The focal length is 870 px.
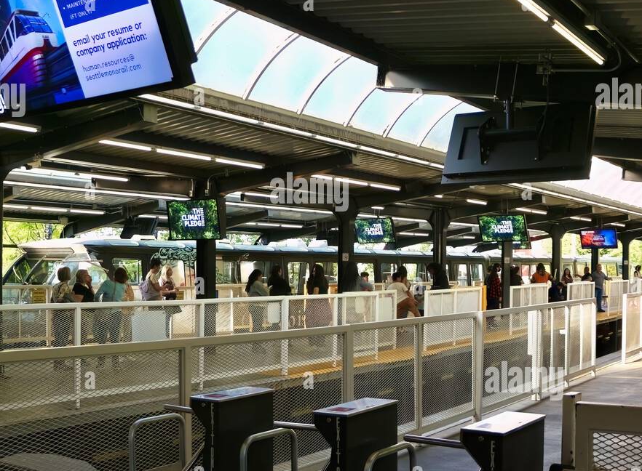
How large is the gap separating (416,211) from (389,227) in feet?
10.6

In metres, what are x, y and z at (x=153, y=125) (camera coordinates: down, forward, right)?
(-1.76, 13.86, -2.69)

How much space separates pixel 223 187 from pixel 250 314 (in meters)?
7.88

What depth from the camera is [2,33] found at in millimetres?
5824

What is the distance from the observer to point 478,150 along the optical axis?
33.6ft

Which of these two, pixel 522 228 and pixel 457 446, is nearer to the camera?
pixel 457 446

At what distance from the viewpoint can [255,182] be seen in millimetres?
19158

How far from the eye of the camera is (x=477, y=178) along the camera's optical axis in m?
10.2

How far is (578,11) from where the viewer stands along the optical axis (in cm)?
873

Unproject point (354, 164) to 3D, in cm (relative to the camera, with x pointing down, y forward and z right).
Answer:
(-142, 1740, 66)

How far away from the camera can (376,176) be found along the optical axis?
72.8 ft

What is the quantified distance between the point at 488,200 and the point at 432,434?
2218 centimetres

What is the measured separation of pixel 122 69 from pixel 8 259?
36.2 meters

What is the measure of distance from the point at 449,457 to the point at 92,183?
1530cm

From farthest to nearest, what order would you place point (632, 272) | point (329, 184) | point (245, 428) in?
point (632, 272), point (329, 184), point (245, 428)

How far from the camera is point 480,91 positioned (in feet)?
34.8

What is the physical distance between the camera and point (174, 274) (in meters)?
25.4

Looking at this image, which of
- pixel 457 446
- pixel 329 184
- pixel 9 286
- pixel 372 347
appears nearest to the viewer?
pixel 457 446

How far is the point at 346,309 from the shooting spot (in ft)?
46.5

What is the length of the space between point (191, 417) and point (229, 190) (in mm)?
14338

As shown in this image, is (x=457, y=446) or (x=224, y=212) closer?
(x=457, y=446)

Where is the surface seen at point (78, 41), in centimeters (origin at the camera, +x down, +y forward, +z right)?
(-123, 546, -153)

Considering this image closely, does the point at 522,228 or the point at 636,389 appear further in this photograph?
the point at 522,228
